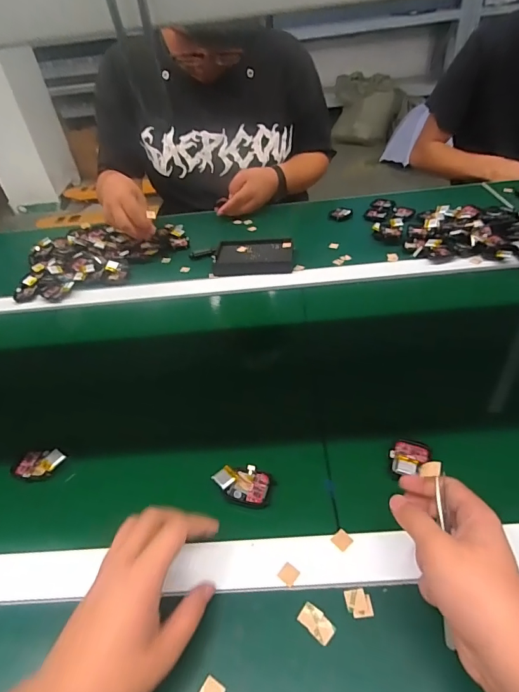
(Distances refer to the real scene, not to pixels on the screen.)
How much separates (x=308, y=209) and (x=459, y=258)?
33.4 centimetres

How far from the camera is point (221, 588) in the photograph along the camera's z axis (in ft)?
1.10

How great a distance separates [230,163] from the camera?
94.9 centimetres

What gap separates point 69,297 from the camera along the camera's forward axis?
2.291 ft

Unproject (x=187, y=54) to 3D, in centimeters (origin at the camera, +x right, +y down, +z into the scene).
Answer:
(-13.0, -52.5, 74.7)

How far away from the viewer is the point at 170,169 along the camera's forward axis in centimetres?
96.5

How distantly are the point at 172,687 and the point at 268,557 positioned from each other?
11.1 cm

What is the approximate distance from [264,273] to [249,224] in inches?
8.20

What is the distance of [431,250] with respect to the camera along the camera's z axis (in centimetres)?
68.7

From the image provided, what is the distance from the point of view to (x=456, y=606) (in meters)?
0.25

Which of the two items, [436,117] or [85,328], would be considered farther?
[436,117]

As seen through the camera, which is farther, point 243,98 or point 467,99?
point 467,99

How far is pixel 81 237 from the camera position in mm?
819

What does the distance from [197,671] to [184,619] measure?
0.129ft

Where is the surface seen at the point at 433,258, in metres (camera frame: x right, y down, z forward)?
(0.288, -0.145, 0.686)

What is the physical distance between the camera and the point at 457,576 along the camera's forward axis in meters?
0.26

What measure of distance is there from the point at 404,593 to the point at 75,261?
711mm

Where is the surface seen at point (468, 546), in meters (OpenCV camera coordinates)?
(0.136, 0.130, 0.269)

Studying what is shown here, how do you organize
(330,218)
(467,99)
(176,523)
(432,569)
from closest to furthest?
(432,569)
(176,523)
(330,218)
(467,99)

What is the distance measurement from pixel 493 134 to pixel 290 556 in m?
1.20

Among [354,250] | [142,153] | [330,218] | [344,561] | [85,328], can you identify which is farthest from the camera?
[142,153]

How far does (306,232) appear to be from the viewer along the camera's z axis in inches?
31.97

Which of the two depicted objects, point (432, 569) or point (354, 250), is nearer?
point (432, 569)
